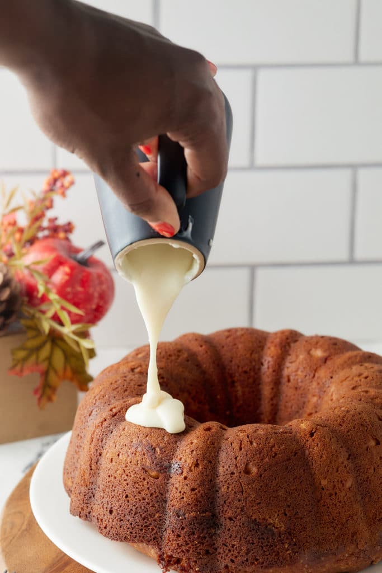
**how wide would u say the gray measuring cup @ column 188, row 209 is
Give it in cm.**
8.1

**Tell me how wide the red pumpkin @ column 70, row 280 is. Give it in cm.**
9.2

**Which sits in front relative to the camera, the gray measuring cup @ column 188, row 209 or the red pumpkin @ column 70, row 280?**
gray measuring cup

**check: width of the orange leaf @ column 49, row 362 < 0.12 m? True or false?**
True

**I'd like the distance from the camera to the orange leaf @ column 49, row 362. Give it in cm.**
90.1

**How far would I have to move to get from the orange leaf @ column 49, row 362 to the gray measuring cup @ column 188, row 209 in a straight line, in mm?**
341

